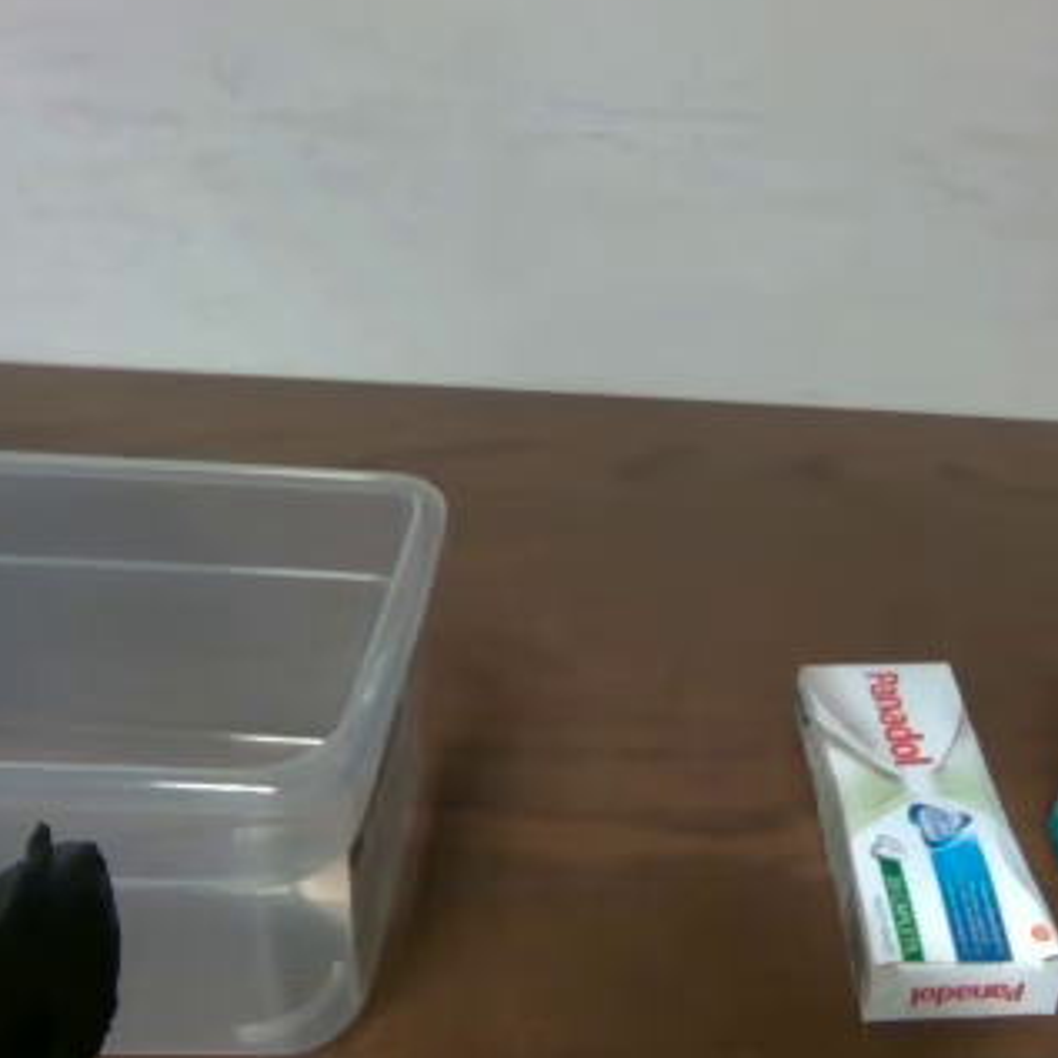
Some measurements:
Is the horizontal gap from the white Panadol box located at column 959, row 949 to the right edge bigger than half the image width?
Answer:
no
If someone blew on the container located at column 105, row 635 from the side facing away from the middle of the photo, which way would it drift in the image, left or right?
Answer:
right
